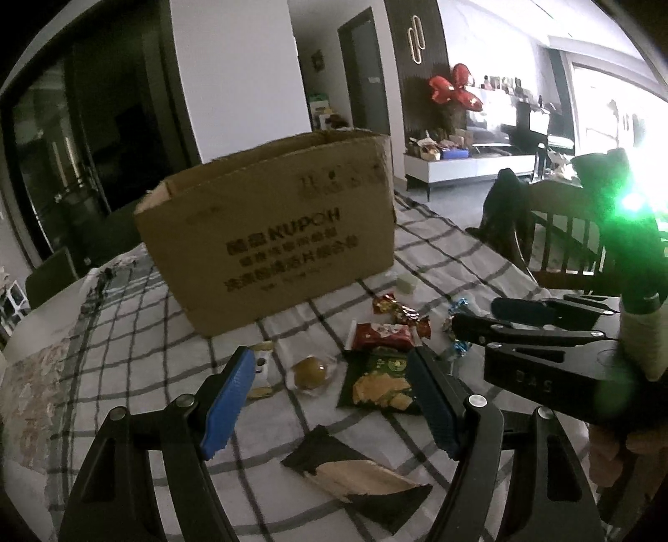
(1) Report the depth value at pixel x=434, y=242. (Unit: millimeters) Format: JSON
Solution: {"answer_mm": 326}
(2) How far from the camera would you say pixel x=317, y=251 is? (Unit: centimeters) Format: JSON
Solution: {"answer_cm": 24.2}
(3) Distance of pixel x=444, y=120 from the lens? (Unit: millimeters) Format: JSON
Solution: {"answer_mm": 2060}
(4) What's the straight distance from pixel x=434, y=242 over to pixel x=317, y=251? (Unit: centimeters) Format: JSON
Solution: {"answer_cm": 17.7}
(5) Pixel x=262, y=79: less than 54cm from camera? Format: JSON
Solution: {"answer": false}
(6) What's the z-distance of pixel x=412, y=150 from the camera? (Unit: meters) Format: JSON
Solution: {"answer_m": 2.107}
